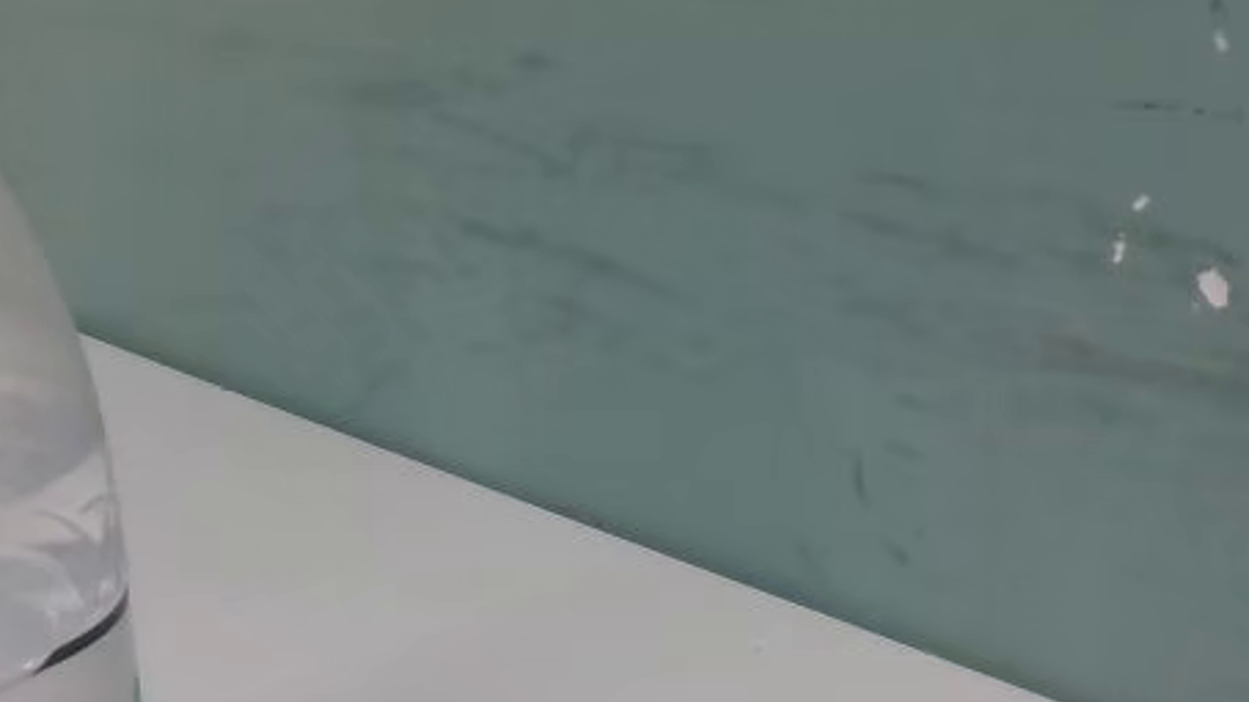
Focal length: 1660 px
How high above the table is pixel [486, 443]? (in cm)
1.6
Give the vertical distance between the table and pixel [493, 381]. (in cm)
4.2
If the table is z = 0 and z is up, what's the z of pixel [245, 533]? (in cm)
0.0
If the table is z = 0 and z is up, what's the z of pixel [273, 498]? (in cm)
0.0
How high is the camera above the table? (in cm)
22.6
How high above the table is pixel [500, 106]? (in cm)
14.4
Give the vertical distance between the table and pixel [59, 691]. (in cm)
12.3
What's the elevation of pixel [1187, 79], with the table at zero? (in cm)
17.1
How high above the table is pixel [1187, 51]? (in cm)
17.8
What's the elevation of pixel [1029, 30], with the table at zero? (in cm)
18.0
